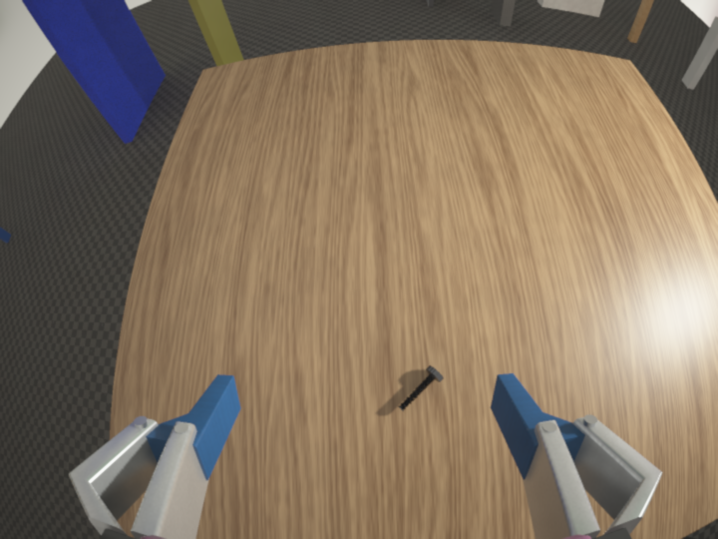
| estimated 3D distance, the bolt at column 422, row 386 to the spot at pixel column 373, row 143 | 32.1 cm. |
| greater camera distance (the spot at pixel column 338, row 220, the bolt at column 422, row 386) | The spot at pixel column 338, row 220. |
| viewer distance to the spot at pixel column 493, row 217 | 41.0 cm. |
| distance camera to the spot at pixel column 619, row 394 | 30.7 cm. |
